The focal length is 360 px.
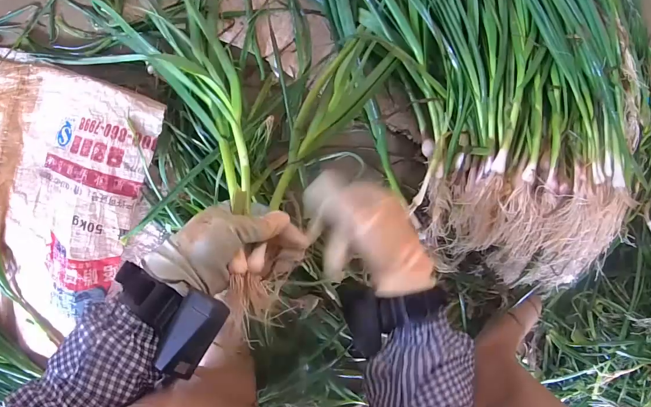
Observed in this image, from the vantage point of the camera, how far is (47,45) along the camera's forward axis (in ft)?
1.277

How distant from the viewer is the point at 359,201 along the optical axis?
328 millimetres

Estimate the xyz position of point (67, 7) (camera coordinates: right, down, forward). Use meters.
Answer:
(-0.388, -0.333, 0.395)

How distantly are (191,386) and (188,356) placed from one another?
93 millimetres

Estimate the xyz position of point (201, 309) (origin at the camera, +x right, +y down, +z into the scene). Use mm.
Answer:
(-89, 75, 239)

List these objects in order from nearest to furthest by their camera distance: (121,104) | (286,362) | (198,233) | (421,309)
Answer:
(198,233) → (421,309) → (121,104) → (286,362)

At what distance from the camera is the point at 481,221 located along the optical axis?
431 millimetres

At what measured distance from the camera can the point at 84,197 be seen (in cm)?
36.9

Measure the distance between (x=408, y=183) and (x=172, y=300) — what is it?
0.358 m

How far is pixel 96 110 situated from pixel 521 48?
1.768 feet

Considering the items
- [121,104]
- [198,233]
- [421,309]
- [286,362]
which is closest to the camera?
[198,233]

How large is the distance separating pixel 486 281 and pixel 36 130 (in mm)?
698

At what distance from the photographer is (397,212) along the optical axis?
0.326 meters

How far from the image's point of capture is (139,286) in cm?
24.7

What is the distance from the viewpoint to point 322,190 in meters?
0.324

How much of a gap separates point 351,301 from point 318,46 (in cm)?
34.1

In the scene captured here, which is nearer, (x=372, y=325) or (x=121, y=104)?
(x=372, y=325)

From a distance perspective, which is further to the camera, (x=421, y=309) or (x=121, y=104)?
(x=121, y=104)

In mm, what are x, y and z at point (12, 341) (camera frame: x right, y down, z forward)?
(-528, 212, 398)

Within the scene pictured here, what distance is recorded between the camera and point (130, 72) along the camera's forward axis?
0.420m

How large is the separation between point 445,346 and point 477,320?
30.7 centimetres

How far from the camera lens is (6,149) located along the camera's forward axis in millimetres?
373

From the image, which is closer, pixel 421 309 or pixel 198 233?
pixel 198 233
